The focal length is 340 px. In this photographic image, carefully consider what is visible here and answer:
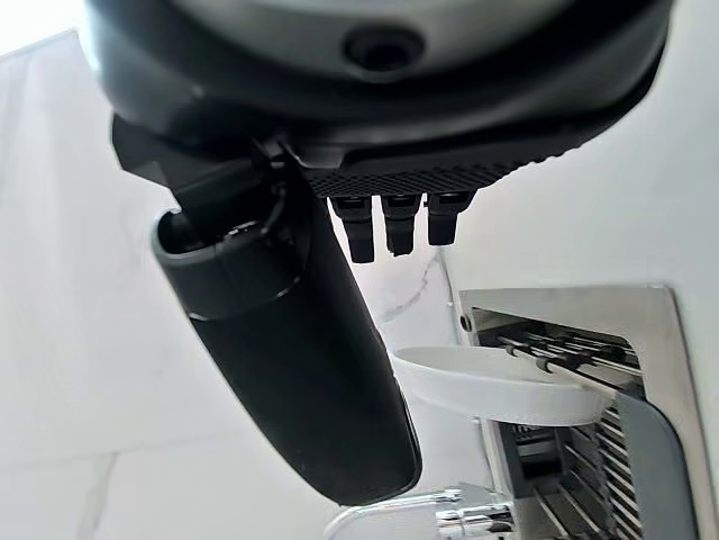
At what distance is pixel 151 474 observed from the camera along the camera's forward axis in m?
0.661

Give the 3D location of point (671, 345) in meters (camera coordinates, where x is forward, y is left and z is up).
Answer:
(0.125, -0.117, -0.024)

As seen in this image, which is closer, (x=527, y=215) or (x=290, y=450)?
(x=290, y=450)

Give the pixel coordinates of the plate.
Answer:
[494,389]

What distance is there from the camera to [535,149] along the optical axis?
60 mm

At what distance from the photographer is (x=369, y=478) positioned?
88mm

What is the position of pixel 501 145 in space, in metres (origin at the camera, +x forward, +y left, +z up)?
(0.058, -0.025, 0.023)

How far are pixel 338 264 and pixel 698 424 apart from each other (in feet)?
0.474

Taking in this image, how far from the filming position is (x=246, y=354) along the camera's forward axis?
0.064 m

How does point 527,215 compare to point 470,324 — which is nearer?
point 527,215

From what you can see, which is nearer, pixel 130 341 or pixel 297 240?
pixel 297 240

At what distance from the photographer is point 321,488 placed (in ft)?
0.287

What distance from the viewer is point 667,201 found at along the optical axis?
0.118 m

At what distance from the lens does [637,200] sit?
13.3 cm

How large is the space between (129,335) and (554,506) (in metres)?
0.744

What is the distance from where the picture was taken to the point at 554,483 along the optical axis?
0.386 m

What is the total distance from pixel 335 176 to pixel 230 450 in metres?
0.703

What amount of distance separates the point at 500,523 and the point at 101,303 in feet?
2.587
